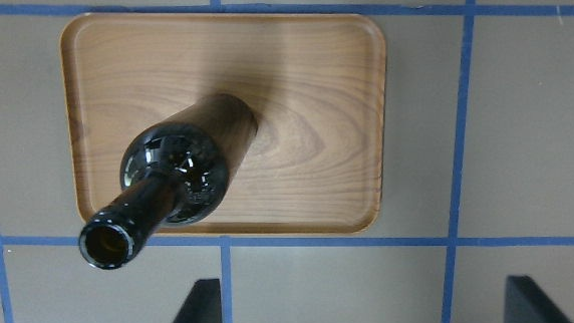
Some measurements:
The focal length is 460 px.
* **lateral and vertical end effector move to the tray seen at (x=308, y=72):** left: 0.028 m, up: 0.074 m
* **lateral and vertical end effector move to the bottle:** left: 0.102 m, up: 0.017 m
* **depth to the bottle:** 0.288 m
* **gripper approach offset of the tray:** 0.302 m
